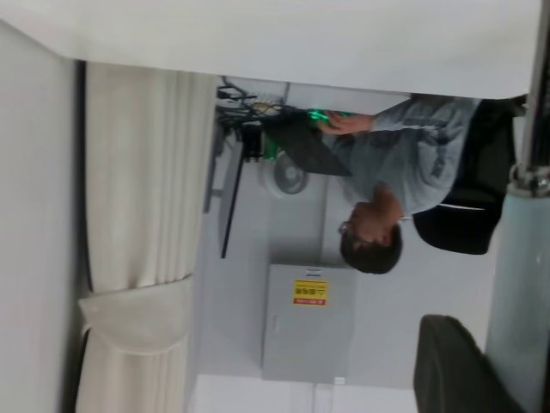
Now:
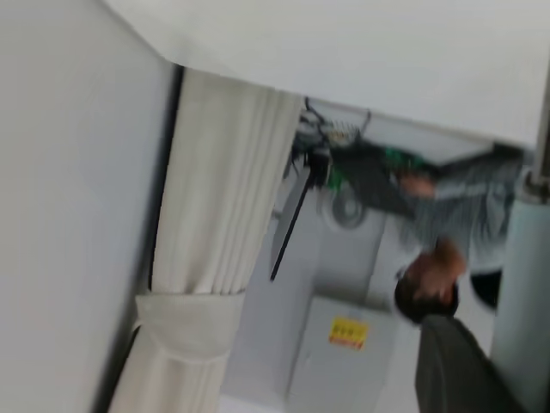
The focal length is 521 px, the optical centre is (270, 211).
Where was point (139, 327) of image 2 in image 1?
[88, 330]
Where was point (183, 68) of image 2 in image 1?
[84, 61]
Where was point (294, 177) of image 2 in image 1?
[229, 153]
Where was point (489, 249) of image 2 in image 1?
[424, 192]
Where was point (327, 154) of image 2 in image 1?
[259, 125]
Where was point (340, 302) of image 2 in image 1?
[297, 265]
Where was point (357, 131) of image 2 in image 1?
[280, 100]
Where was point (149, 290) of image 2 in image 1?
[90, 292]
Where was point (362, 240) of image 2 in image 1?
[308, 202]
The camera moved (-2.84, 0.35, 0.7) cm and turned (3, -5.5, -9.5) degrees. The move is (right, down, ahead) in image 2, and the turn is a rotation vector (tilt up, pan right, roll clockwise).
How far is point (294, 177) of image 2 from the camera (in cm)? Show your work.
In image 1: (229, 153)
Lens distortion: small
Corrected for the turn = (229, 153) rotated by (-3, 5.5, 9.5) degrees = (287, 179)
Disparity in x = 287 − 294 = -7 px, too small to triangulate
Depth ≈ 218.1 cm
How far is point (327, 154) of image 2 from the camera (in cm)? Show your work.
In image 1: (259, 125)
Lens distortion: small
Corrected for the turn = (259, 125) rotated by (-3, 5.5, 9.5) degrees = (321, 156)
Disparity in x = 321 − 327 = -6 px, too small to triangulate
Depth ≈ 211.2 cm
